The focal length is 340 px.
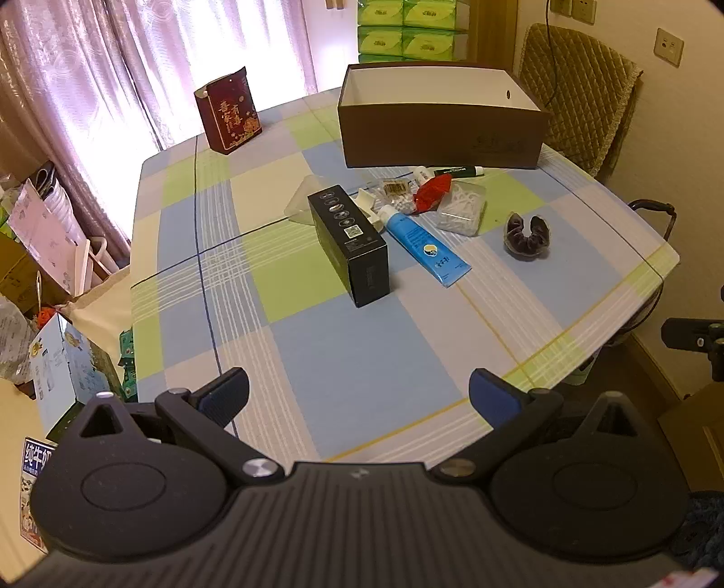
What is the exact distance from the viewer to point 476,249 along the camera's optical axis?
41.4 cm

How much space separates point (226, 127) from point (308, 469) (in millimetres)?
673

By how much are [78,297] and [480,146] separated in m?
1.026

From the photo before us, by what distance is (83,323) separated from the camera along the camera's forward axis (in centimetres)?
66.2

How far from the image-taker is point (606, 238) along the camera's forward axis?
0.405m

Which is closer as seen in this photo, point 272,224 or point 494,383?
point 494,383

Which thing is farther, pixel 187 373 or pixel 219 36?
pixel 219 36

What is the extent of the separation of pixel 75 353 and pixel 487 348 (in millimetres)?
686

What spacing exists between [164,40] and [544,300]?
60.76 inches

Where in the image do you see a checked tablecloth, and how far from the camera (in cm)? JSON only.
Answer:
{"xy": [362, 343], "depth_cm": 34.8}

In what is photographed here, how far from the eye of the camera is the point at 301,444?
289 millimetres

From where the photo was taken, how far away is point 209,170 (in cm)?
59.3

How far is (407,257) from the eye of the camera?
415mm

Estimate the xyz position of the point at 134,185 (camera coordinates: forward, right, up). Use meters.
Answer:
(1.233, -1.022, 0.471)

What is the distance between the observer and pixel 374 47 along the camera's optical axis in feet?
2.219

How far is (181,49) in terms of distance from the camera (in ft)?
3.199

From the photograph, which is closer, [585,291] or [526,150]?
[585,291]

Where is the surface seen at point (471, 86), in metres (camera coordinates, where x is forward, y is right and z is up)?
(0.631, 0.252, 0.456)
